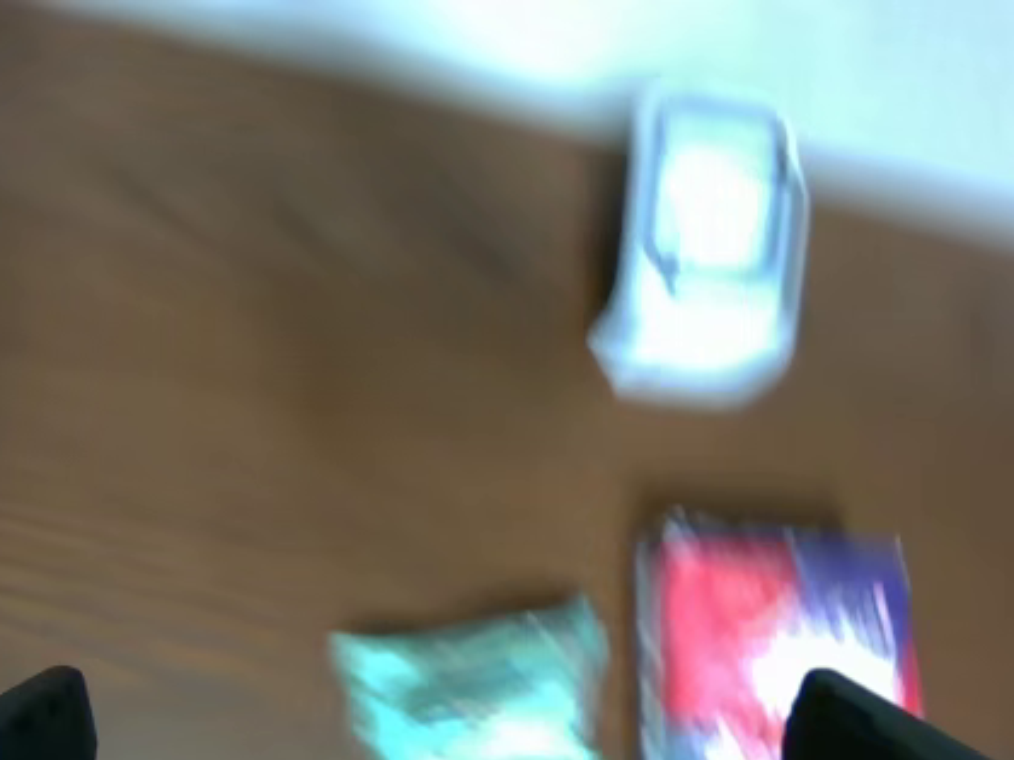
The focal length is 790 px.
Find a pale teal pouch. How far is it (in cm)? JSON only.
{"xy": [468, 693], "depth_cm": 33.6}
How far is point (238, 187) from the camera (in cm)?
41.0
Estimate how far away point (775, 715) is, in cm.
34.3
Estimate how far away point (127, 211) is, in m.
0.393
